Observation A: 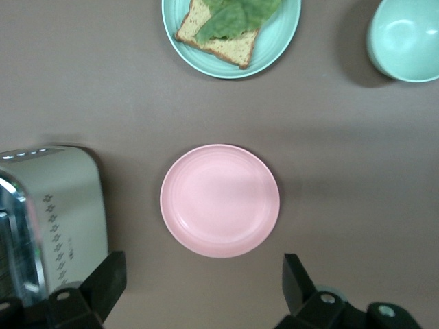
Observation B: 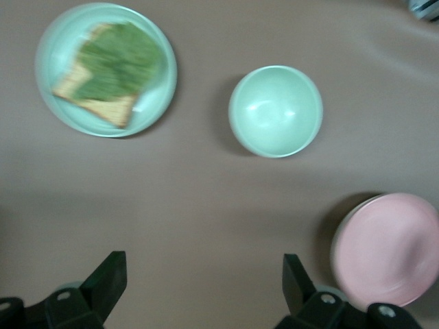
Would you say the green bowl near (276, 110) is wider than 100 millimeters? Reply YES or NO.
YES.
